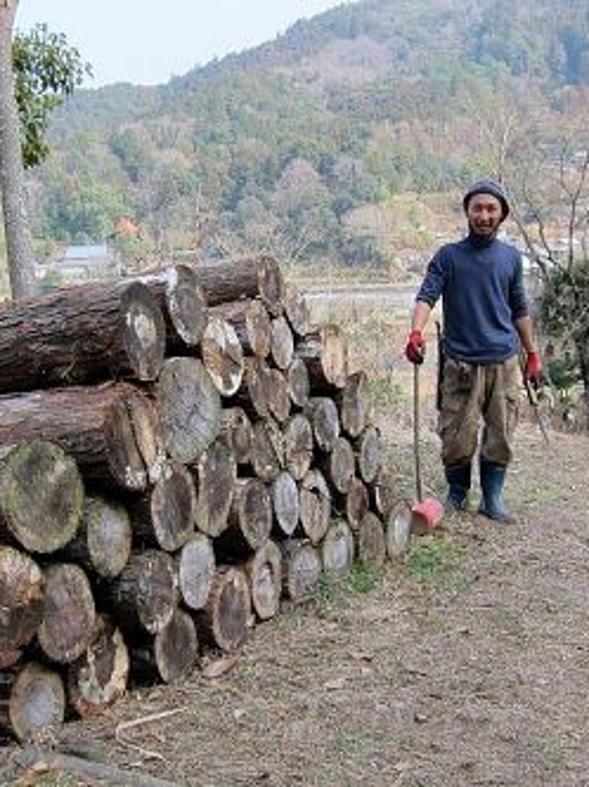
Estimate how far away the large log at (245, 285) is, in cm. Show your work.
Edges: (203, 290), (283, 280)
True span: about 37.3 cm
Apparent span = sqrt((283 - 203)^2 + (290 - 280)^2) = 81 px
Focal length: about 1010 px
Distance = focal length * true span / apparent span = 1010 * 37.3 / 81 = 465.1 cm
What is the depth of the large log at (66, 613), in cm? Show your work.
Edges: (74, 564), (62, 664)
True span: about 34.3 cm
Apparent span = sqrt((74 - 62)^2 + (664 - 564)^2) = 101 px
Distance = focal length * true span / apparent span = 1010 * 34.3 / 101 = 343.0 cm
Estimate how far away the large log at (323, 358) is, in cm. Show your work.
Edges: (323, 323), (323, 394)
True span: about 34.7 cm
Apparent span = 394 - 323 = 71 px
Distance = focal length * true span / apparent span = 1010 * 34.7 / 71 = 493.6 cm
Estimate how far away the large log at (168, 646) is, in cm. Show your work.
Edges: (175, 610), (175, 682)
True span: about 27.5 cm
Apparent span = 682 - 610 = 72 px
Distance = focal length * true span / apparent span = 1010 * 27.5 / 72 = 385.8 cm
